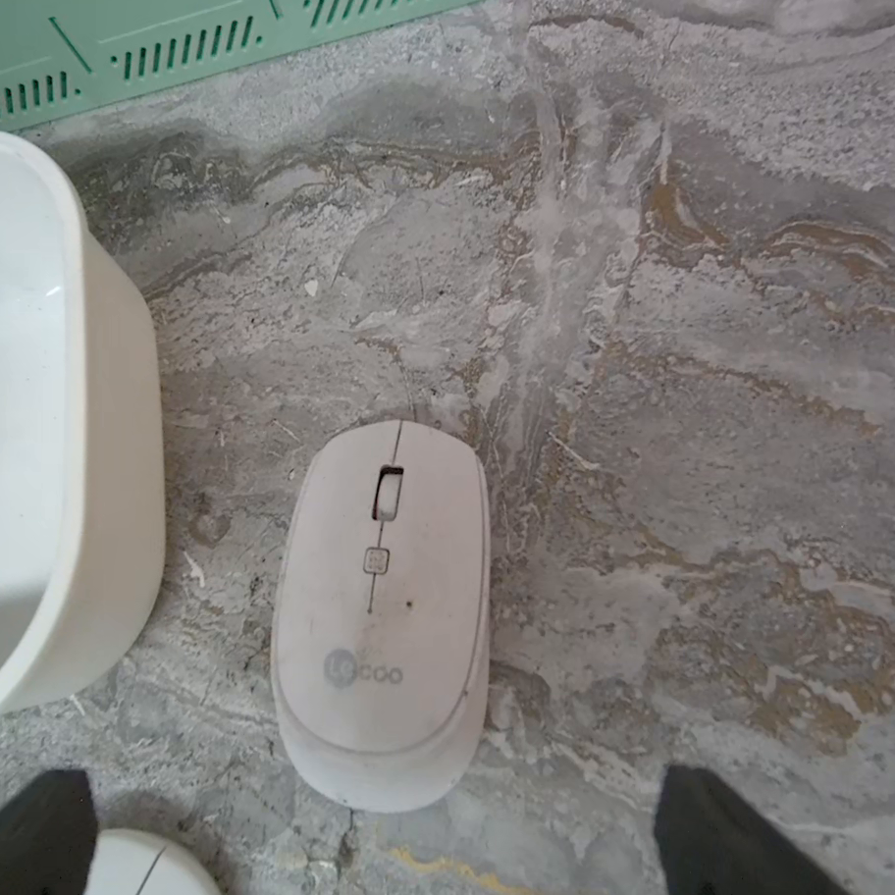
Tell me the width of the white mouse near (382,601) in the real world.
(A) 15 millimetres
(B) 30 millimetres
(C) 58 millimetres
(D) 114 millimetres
(C) 58 millimetres
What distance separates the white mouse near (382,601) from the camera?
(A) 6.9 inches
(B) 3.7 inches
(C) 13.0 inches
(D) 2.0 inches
(A) 6.9 inches
